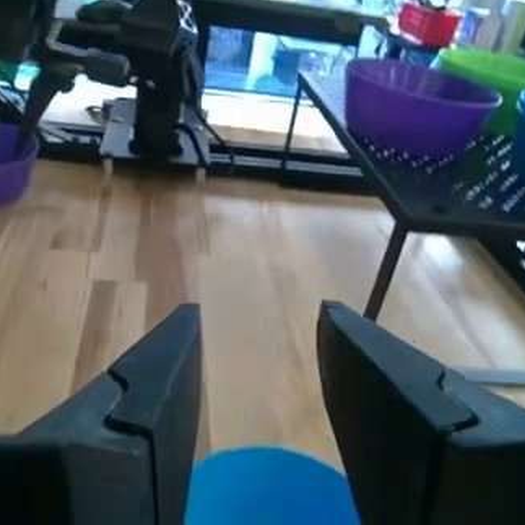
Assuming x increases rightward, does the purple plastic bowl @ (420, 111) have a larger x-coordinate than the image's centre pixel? yes
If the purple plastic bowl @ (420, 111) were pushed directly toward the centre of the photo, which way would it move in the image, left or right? left
